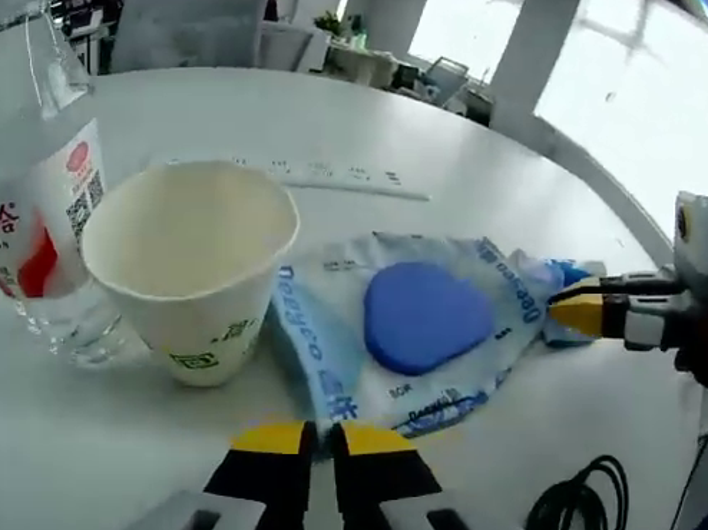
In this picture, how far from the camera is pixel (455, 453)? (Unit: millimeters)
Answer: 133
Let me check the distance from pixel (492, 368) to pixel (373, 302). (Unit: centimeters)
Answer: 8.8
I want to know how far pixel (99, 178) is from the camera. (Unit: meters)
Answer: 0.073
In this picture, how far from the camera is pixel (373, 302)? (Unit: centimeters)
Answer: 17.4
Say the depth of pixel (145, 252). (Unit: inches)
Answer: 4.1
